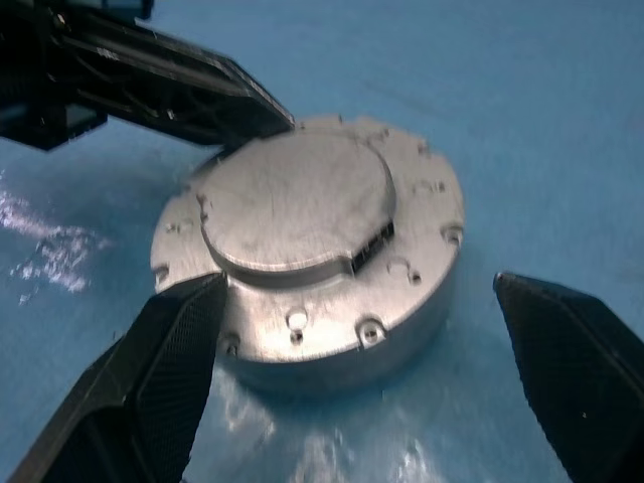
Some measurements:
> Find the distance between pixel x=383, y=341 and pixel x=48, y=352. Use inches. Answer in JSON.
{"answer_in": 4.8}
> Estimate the depth separation of pixel x=154, y=173 relative to pixel x=307, y=367. Use inches. Answer in JSON.
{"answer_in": 3.9}
> Not the pixel distance, the real one: how far is pixel x=389, y=429 from pixel x=32, y=336? Use inches. Answer in JSON.
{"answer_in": 5.2}
> I'm trying to figure out if pixel x=383, y=341 or pixel x=32, y=336 is closer to the camera. Which? Answer in JSON.
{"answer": "pixel x=383, y=341"}
> Need depth of pixel x=496, y=142 from the camera. Use inches. Answer in JSON.
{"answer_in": 7.0}
> Range to pixel x=48, y=352? Use inches. Answer in JSON.
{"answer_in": 5.6}
> Is pixel x=389, y=429 less than 2 in from the camera? Answer in JSON.
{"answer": false}
> Estimate how far pixel x=154, y=173 lies from pixel x=307, y=367 in the physical scene. Use inches. Answer in JSON.
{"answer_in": 5.5}
